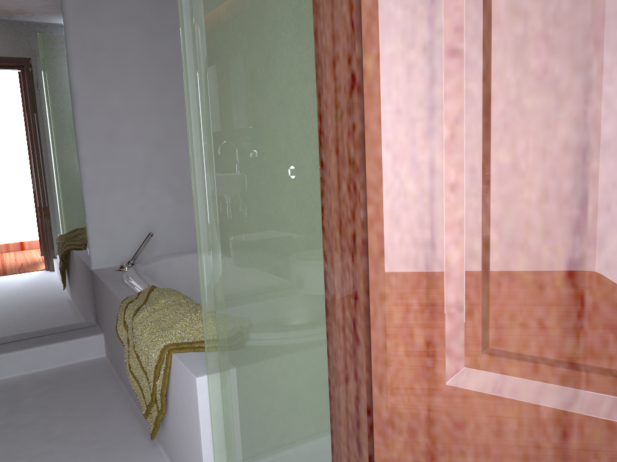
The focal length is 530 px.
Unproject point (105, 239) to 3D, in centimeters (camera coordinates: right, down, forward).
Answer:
(-115, 5, 302)

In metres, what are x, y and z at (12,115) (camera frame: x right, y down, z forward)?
(-1.50, -0.59, 2.70)

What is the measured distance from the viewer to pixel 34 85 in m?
2.74

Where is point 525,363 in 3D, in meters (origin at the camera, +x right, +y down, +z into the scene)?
(0.20, 0.13, 0.50)

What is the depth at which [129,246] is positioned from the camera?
3.09 m

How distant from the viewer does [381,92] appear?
53cm

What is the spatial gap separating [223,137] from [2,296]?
211 cm

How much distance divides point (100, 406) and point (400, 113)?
2.23m

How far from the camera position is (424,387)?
1.83 ft

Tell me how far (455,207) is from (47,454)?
2006 millimetres

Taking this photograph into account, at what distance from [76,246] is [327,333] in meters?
2.52

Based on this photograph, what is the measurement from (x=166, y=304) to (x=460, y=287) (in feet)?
5.48

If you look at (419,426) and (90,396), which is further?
(90,396)

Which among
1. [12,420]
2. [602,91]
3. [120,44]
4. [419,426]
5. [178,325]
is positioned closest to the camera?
[602,91]

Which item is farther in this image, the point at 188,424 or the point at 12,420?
the point at 12,420

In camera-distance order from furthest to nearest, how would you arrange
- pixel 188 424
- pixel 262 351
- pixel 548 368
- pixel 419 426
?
pixel 188 424, pixel 262 351, pixel 419 426, pixel 548 368

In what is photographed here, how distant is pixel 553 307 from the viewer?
1.57 ft

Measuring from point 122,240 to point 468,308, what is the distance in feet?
9.25

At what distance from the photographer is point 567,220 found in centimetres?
46

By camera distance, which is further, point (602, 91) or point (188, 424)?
point (188, 424)

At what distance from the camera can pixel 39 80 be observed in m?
2.75

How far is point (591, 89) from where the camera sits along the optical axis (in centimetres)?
44

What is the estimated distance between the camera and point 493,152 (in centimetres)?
49
